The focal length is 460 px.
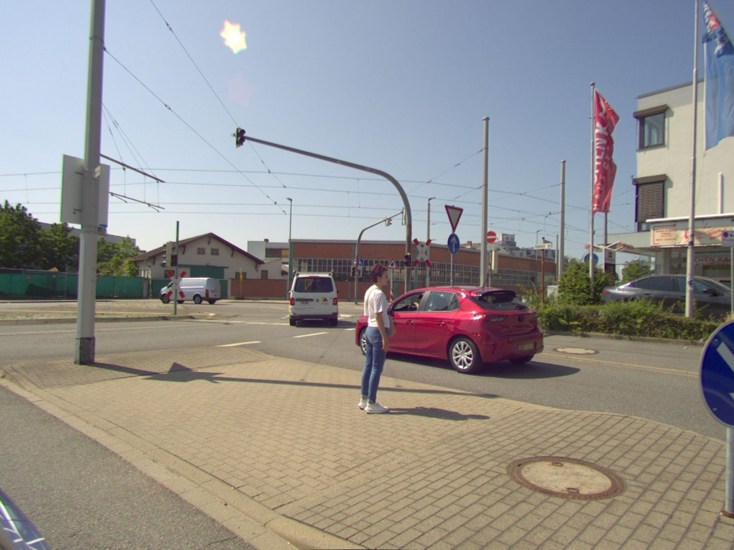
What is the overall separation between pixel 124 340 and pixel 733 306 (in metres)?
16.9

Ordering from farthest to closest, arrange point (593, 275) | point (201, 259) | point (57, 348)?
point (201, 259) > point (593, 275) > point (57, 348)

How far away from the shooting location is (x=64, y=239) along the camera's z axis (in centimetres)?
7107

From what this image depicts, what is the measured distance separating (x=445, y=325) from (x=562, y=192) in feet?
66.3

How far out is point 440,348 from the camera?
7.87 metres

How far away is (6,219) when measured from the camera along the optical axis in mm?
59311

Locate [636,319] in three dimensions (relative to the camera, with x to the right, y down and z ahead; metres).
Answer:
(6.51, 1.04, 11.13)

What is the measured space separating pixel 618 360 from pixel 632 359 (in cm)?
38

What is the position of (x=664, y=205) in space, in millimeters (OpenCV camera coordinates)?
(16515, -3760, 25599)

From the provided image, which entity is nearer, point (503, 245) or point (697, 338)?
point (697, 338)

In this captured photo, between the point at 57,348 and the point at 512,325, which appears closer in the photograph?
the point at 512,325

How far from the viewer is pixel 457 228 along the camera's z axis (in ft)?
43.1

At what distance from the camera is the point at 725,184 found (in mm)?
21246

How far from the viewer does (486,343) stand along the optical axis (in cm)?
714

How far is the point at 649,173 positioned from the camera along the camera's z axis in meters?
23.7

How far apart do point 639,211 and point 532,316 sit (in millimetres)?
20555

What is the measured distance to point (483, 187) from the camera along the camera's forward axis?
743 inches

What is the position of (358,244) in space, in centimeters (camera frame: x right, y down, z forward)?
(-79, -282, 4387)

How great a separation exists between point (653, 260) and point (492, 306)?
23.3 m

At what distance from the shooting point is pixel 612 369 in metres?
8.42

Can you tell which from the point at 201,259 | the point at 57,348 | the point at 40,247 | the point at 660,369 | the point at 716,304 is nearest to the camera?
the point at 660,369

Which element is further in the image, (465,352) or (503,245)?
(503,245)

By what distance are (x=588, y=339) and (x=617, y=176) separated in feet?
21.7
